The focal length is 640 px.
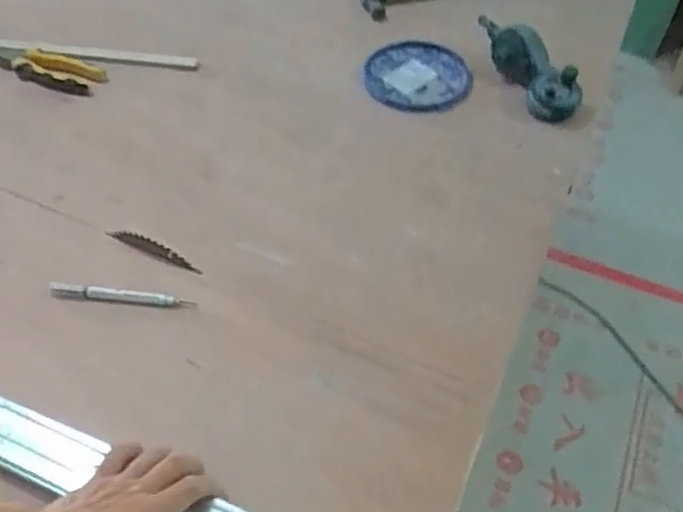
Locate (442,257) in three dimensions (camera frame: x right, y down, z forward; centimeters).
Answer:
(11.6, 0.2, 73.5)

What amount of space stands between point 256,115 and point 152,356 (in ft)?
1.256

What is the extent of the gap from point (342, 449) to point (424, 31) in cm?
76.6

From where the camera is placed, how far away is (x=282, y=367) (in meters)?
0.649

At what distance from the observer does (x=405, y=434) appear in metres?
0.600

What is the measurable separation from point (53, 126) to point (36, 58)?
12.6 centimetres

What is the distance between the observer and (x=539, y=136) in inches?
34.35

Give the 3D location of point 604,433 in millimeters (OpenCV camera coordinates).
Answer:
(567, 382, 1380)

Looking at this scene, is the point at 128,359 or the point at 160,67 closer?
the point at 128,359

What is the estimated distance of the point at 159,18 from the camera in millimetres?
1131

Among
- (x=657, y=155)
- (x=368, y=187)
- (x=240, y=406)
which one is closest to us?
(x=240, y=406)

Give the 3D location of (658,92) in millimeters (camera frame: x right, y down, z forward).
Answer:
(1065, -548, 2153)

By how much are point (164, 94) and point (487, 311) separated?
0.576m

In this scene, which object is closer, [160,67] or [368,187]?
[368,187]

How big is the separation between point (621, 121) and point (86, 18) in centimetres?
175.3

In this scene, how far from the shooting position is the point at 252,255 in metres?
0.734

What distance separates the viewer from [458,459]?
22.89 inches

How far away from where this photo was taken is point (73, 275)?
2.322ft

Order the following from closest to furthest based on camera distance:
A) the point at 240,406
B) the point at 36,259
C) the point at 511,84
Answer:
1. the point at 240,406
2. the point at 36,259
3. the point at 511,84

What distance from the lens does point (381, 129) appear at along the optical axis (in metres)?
0.885

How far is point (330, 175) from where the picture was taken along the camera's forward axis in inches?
32.54

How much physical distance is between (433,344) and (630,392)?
3.187 ft

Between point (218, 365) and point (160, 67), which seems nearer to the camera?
point (218, 365)
